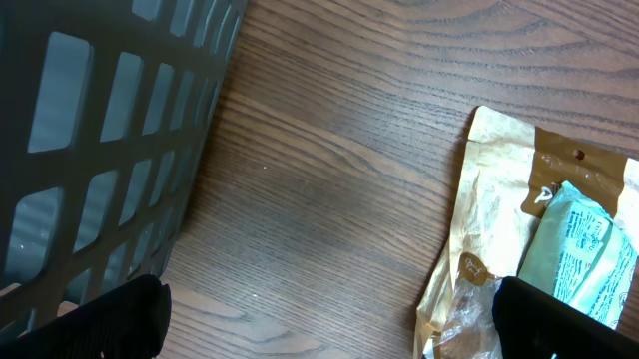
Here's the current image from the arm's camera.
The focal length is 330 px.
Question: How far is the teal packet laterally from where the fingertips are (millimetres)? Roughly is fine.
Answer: right 156 mm

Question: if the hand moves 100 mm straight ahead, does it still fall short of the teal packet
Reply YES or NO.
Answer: NO

